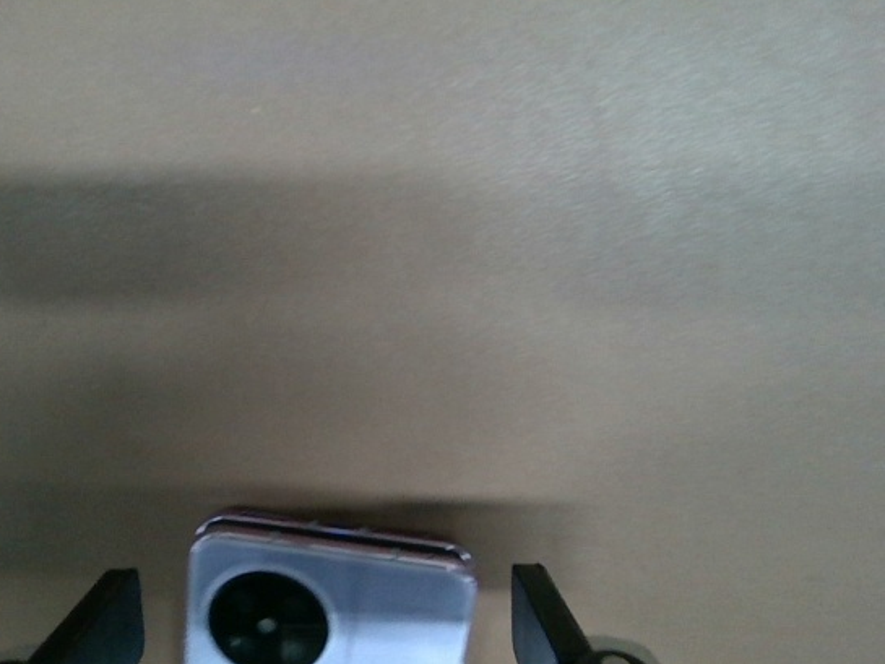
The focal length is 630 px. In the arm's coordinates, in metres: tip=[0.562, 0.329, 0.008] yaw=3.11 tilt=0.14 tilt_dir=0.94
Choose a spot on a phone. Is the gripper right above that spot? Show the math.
Phone: at (328, 632)
Where the gripper would land: (327, 577)
Offset right in the image ≈ 0.001 m
Offset up in the image ≈ -0.012 m
Image right, in the arm's axes = (cos(yaw), sin(yaw)) = (cos(3.11), sin(3.11)) = (-1.000, 0.032)
Image up, in the arm's axes = (-sin(yaw), cos(yaw)) = (-0.032, -1.000)
Move = offset right · image right + offset up · image up = 0.001 · (-1.000, 0.032) + (-0.012) · (-0.032, -1.000) = (-0.001, 0.012) m
Goal = tip + move = (0.562, 0.329) + (-0.001, 0.012) = (0.561, 0.341) m
Length of the move = √((-0.001)² + 0.012²) = 0.012 m
Lined up (within 0.02 m)? 0.012 < 0.02, so yes
